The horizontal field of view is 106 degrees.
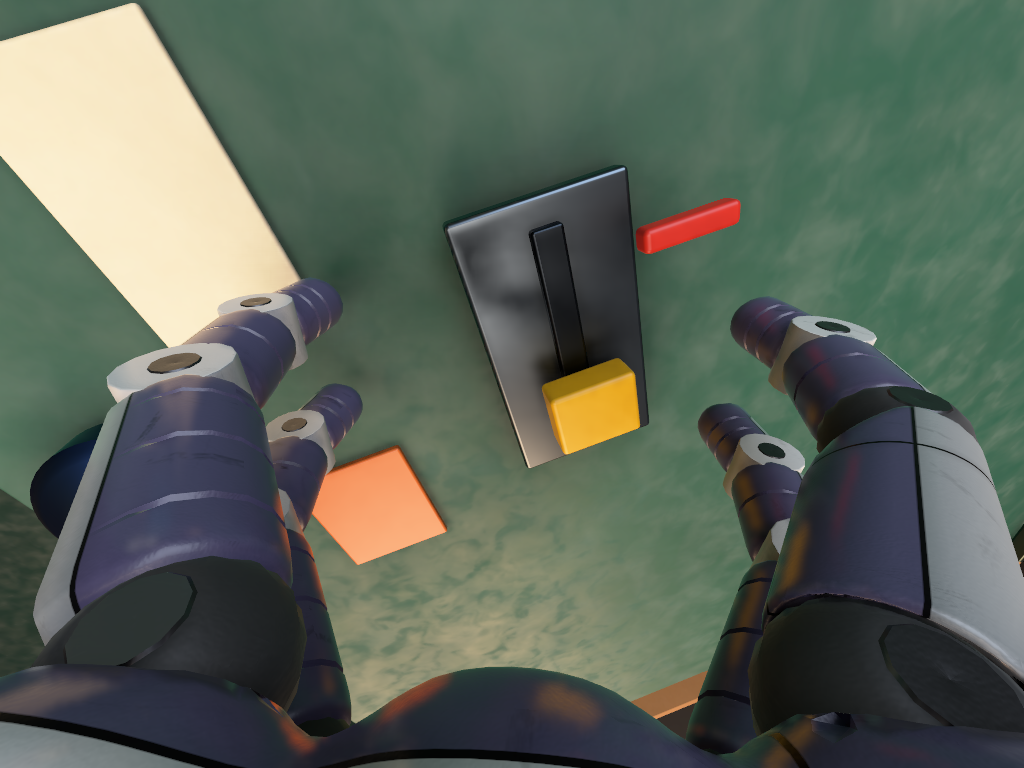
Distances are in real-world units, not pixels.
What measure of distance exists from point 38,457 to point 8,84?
0.193 meters

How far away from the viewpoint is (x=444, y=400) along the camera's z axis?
0.266 m

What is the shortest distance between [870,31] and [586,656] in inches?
25.30

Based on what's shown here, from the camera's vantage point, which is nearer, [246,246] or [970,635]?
[970,635]

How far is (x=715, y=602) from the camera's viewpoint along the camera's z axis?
1.714 feet

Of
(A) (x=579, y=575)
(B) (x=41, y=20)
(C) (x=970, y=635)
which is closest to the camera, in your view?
(C) (x=970, y=635)

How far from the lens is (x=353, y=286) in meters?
0.216

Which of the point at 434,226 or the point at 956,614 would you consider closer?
the point at 956,614

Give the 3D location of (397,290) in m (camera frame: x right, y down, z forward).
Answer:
(-0.066, -0.054, 0.222)

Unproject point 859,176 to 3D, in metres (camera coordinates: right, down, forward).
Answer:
(0.226, -0.135, 0.251)

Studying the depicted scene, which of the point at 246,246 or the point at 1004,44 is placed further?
the point at 1004,44

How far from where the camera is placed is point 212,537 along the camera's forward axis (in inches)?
2.32

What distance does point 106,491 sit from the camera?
6.5 centimetres

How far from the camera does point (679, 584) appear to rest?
0.474 m

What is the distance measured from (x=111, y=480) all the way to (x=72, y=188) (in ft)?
0.607

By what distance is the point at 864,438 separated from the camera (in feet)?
0.278

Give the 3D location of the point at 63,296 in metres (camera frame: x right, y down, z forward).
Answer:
(-0.218, -0.043, 0.188)

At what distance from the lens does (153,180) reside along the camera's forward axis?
0.171 m

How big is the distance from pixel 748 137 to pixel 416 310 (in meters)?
0.217

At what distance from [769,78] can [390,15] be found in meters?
0.197

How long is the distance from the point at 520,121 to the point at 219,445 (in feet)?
0.642

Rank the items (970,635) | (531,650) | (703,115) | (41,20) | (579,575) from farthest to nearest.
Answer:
1. (531,650)
2. (579,575)
3. (703,115)
4. (41,20)
5. (970,635)

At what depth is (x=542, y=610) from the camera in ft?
1.422
